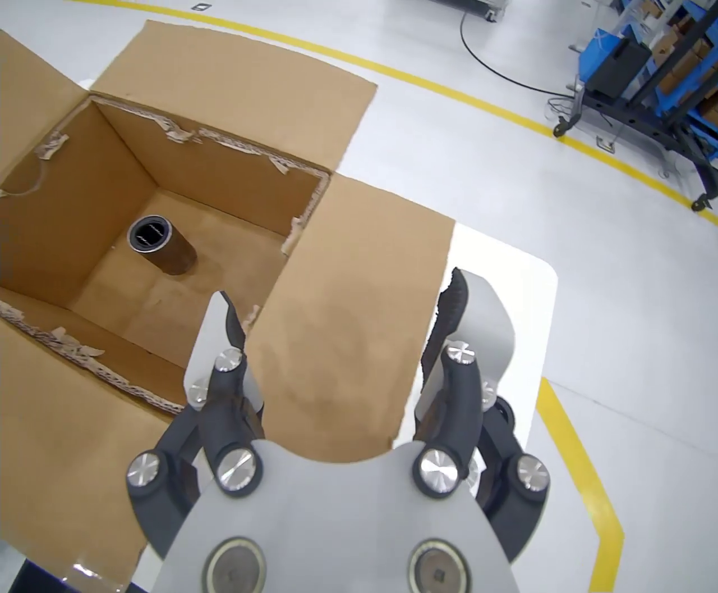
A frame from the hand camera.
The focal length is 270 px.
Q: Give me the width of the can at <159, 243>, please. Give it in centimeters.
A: ~4.8cm
